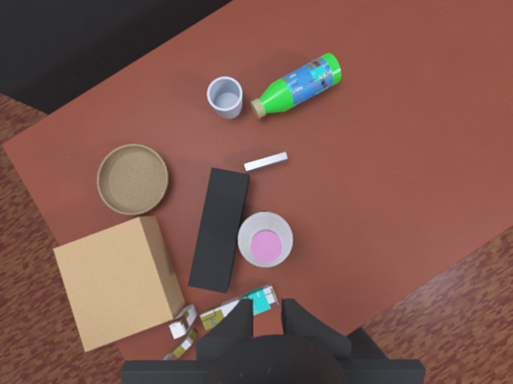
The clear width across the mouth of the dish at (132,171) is 11 cm.
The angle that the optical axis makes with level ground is 86°.
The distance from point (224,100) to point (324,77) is 17 cm.
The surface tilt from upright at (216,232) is 90°.
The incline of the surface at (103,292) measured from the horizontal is 0°.
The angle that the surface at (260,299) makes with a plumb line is 90°.
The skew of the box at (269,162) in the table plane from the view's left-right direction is 17°.
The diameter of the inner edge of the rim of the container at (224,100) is 5 cm.
